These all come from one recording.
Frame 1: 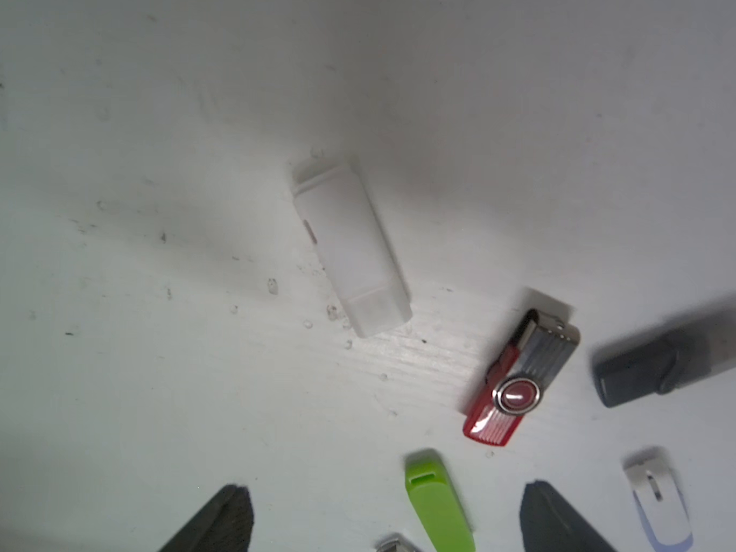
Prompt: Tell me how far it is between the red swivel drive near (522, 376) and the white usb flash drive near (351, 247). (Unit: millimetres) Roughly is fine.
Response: 73 millimeters

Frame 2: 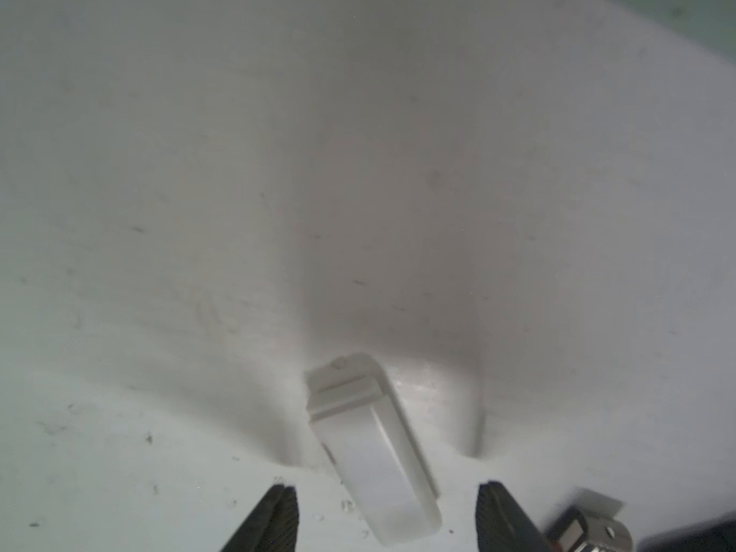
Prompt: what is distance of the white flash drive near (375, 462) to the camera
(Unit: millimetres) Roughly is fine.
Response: 99 millimeters

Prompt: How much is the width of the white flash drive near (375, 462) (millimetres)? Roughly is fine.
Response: 24 millimeters

